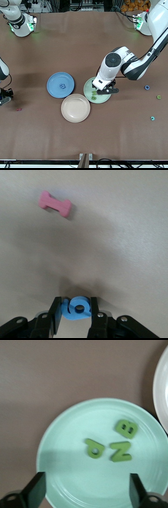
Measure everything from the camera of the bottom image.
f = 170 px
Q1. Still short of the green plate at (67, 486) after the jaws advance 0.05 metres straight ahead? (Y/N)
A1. Y

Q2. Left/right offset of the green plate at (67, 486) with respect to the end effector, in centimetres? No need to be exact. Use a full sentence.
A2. To line the gripper up with the green plate at (67, 486), it needs to move 4 centimetres to the left.

